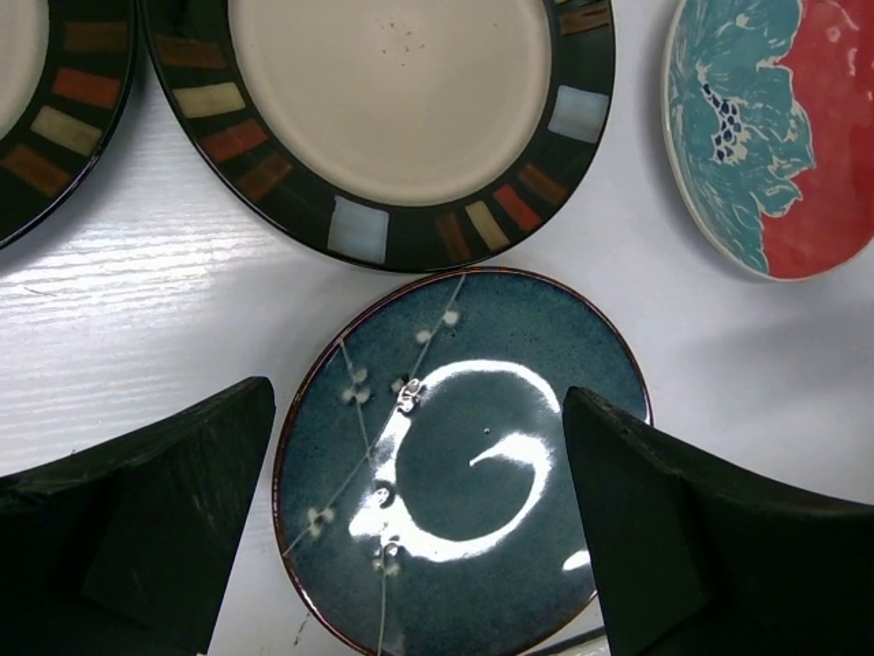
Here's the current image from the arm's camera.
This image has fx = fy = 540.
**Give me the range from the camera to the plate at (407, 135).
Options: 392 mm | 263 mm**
263 mm

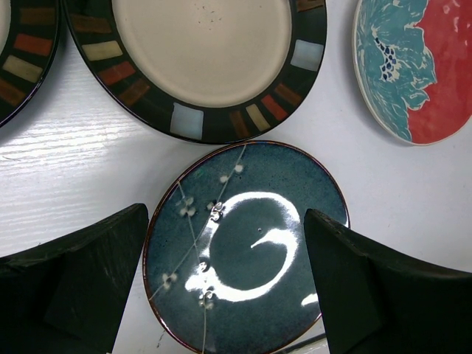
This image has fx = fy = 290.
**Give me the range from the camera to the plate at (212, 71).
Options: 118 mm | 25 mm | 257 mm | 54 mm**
257 mm

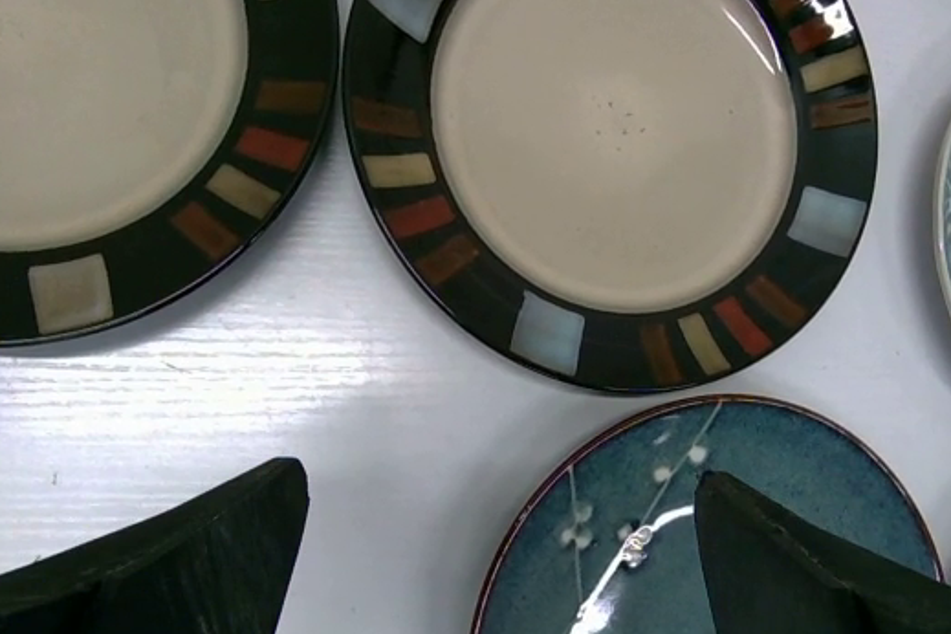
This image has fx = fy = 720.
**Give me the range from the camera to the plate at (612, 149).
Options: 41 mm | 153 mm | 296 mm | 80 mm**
296 mm

